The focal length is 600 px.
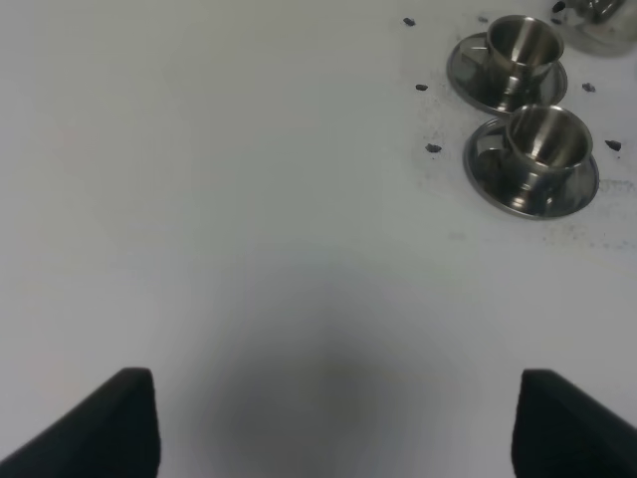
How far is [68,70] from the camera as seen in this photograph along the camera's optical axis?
1.504ft

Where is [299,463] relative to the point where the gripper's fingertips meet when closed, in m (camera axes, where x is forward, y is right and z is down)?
(0.194, -0.016, 0.085)

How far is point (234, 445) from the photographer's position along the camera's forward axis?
0.320m

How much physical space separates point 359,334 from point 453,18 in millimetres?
309

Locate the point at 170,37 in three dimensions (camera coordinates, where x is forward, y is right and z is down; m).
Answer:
(0.486, -0.122, -0.164)

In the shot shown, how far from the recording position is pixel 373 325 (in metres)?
0.363

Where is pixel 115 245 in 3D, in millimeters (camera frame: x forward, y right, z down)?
(380, -130, 2)

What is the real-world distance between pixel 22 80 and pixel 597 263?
1.396ft

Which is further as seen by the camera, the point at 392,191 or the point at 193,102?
the point at 193,102

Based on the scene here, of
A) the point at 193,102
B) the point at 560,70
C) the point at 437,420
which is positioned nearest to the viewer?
the point at 437,420

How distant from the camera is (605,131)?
0.459 metres

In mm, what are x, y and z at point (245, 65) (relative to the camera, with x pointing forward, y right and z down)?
(474, -62, -139)

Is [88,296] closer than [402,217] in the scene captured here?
Yes

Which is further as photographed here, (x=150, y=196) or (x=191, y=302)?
(x=150, y=196)

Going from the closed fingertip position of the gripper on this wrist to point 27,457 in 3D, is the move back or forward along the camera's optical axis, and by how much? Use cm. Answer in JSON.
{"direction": "back", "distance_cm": 3.8}

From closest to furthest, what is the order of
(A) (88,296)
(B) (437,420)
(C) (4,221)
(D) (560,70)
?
(B) (437,420), (A) (88,296), (C) (4,221), (D) (560,70)

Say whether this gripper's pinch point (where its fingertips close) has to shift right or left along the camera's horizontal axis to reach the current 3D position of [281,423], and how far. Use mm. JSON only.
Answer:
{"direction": "left", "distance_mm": 27}

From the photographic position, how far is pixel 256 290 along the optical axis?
0.370 meters

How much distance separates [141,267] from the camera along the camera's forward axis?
373 millimetres

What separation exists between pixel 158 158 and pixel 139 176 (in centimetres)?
1.9

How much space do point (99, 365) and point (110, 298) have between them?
4.2 cm

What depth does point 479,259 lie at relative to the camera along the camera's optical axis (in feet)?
1.287

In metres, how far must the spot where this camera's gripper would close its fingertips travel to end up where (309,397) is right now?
0.220

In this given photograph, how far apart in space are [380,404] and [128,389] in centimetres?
24.8

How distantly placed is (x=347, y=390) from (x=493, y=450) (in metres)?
0.084

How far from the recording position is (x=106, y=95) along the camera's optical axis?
44.8 cm

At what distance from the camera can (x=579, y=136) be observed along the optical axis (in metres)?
0.401
